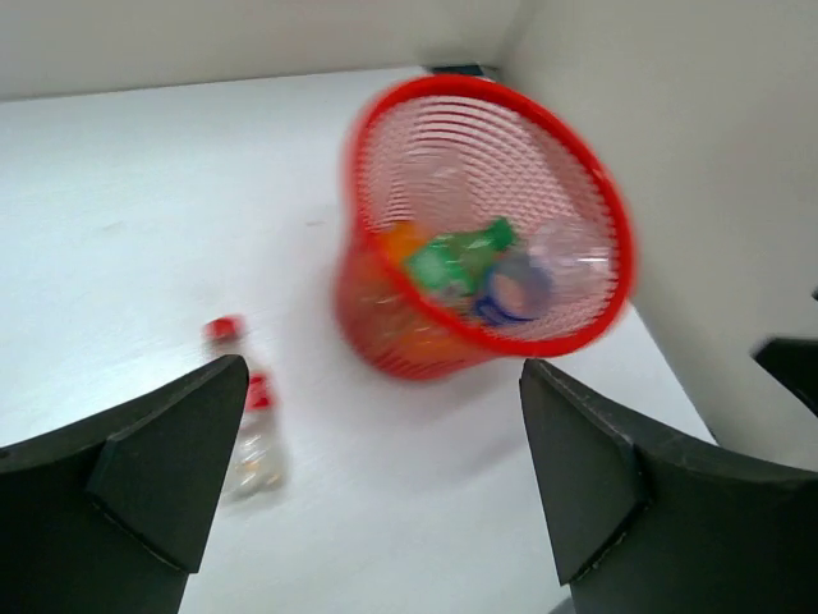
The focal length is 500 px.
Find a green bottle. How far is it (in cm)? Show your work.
Position in the image: (447, 267)
Edges: (448, 235), (482, 278)
Apparent span = √((482 − 448)² + (278 − 235)²) = 55 px
Actual span ≈ 5.1 cm
Distance = focal length × actual span / apparent span = 500 × 5.1 / 55 = 46.4 cm
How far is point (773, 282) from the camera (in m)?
0.610
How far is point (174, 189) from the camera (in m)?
0.528
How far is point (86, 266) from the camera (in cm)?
46.8
